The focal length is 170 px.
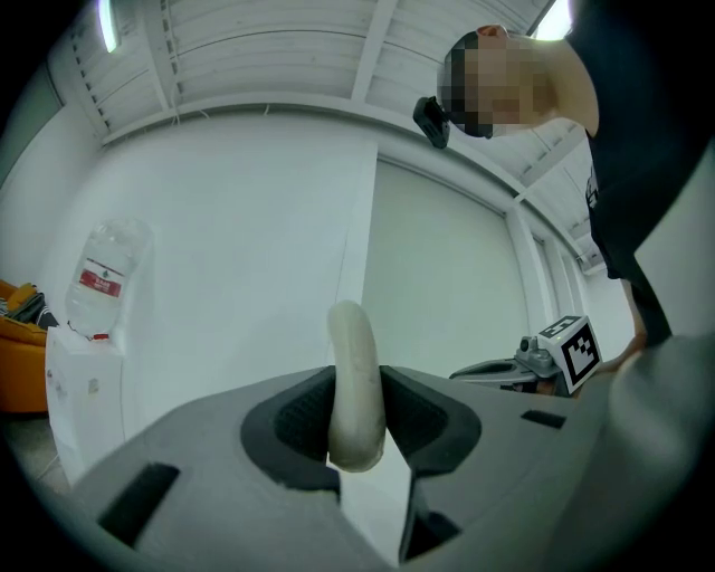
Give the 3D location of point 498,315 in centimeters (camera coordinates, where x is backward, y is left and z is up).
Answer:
(-102.7, -104.0, -22.5)

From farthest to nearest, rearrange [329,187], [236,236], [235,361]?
[329,187], [236,236], [235,361]

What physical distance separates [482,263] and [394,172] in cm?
100.0

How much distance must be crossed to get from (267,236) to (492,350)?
4.797 feet

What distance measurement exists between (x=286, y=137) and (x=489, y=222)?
188.9 cm

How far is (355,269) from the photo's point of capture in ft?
2.194

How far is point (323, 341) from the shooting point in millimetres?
558

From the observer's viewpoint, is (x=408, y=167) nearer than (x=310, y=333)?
No

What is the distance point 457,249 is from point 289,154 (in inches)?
50.07

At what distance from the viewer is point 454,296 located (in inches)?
37.92

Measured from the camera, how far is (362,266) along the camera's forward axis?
67.9cm

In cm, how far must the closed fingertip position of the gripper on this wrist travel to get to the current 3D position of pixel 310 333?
49.2

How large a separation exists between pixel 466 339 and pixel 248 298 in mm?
1143

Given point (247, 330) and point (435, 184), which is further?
point (435, 184)

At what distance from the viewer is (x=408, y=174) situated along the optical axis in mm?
1240

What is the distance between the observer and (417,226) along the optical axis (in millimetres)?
1064

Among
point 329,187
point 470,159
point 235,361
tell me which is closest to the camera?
point 235,361

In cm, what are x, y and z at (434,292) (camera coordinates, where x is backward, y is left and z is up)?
(-93.4, -44.2, -4.1)

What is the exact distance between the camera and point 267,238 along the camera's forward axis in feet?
2.070

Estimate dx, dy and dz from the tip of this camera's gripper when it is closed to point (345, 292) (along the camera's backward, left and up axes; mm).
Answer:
(-521, 55, 27)

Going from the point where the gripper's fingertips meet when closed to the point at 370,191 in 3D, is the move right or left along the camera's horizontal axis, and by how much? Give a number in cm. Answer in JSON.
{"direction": "right", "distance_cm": 5.8}

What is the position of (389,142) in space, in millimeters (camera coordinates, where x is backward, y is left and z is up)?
(-1103, -250, 1147)

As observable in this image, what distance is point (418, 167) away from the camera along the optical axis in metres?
1.250

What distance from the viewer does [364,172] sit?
2.924 feet

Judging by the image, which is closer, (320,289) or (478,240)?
(320,289)

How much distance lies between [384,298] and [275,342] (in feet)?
1.778

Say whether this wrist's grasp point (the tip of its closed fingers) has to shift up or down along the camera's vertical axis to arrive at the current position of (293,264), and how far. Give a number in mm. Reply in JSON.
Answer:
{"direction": "up", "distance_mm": 134}
